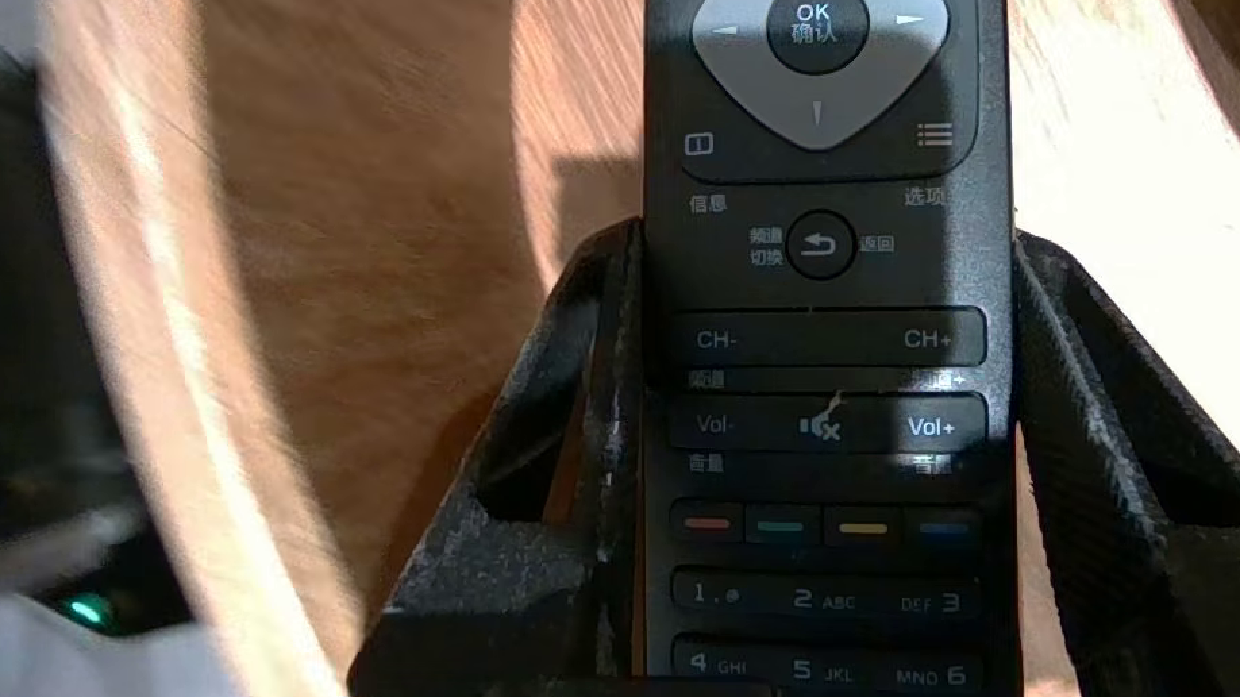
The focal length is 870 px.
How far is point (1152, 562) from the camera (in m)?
0.06
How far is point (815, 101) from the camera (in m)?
0.09
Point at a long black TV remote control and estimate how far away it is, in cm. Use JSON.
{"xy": [830, 589], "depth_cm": 9.1}
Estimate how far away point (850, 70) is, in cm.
9.4
